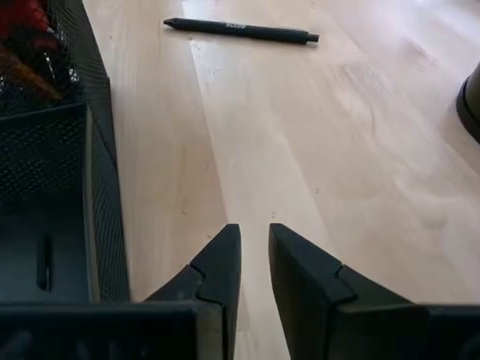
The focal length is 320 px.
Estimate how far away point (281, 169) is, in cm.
18.6
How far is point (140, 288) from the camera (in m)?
0.143
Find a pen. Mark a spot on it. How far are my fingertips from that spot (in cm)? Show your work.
Where the fingertips would meet: at (252, 236), depth: about 10.9 cm
Pen: at (241, 29), depth: about 29.2 cm
Ahead = object depth - fingertip depth = 29.2 - 10.9 = 18.3 cm
Right of the fingertips: about 0.8 cm
Down from the fingertips: about -15.6 cm
Straight-line distance = sqrt(ahead^2 + right^2 + down^2) = sqrt(18.3^2 + 0.8^2 + (-15.6)^2) = 24.1 cm
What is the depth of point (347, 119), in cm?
21.3
